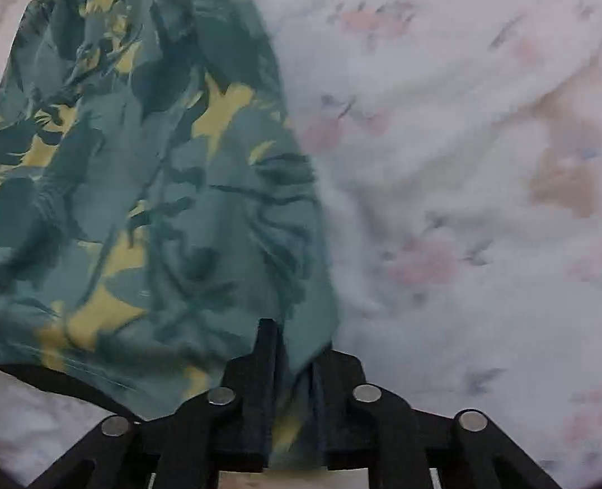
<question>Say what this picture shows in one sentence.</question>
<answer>A black gripper is at the edge of a patterned green fabric lying on a light floral cloth.</answer>
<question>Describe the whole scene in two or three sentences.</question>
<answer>A piece of green fabric with darker leaf-like shapes and yellow patches lies on a pale cloth printed with pinkish flowers. A black gripper reaches in from the bottom edge, with its two jaws at the fabric's lower end. The image is somewhat dim and blurry.</answer>
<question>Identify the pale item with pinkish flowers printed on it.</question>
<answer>It is a floral cloth that looks like a bed sheet.</answer>
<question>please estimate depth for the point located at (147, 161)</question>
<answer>167 mm.</answer>
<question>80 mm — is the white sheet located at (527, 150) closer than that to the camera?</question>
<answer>No.</answer>
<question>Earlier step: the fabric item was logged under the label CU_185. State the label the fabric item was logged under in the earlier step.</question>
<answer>CU_185</answer>
